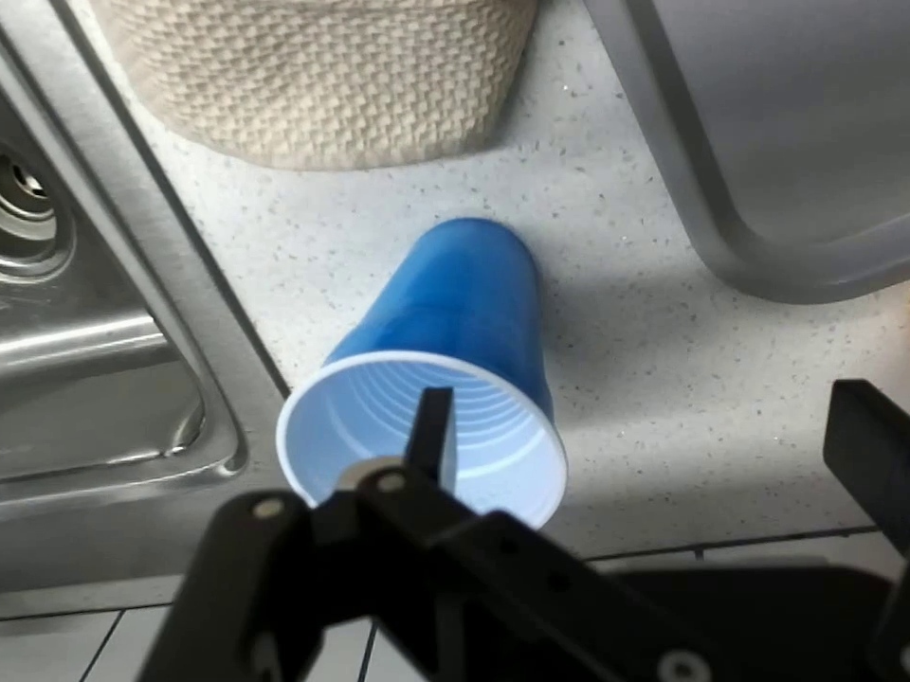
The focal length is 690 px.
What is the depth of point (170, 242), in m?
0.313
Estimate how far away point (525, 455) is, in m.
0.238
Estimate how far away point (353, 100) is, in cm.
22.8
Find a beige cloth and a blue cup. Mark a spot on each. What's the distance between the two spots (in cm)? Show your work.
Beige cloth: pixel (309, 83), depth ≈ 22.1 cm
Blue cup: pixel (448, 330), depth ≈ 20.9 cm
Gap across the image ≈ 9.1 cm
Depth gap = 22.1 − 20.9 = 1.2 cm
Straight-line distance = √(gap across the image² + depth gap²) = √(9.1² + 1.2²) = 9.2 cm
